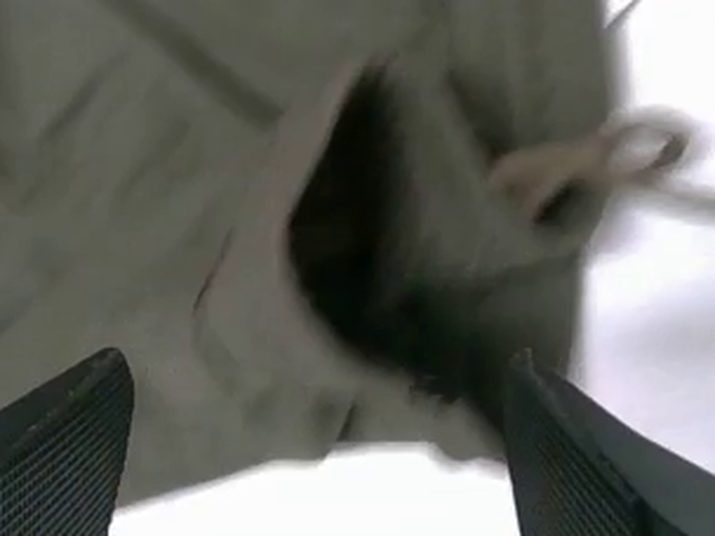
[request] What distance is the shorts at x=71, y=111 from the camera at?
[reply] 35.5cm
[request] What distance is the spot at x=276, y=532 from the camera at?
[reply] 37.2cm
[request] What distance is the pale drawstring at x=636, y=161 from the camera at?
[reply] 27.8cm
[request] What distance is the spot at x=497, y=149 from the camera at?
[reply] 29.0cm
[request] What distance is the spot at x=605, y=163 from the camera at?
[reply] 27.6cm
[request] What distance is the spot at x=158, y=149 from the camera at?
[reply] 34.4cm
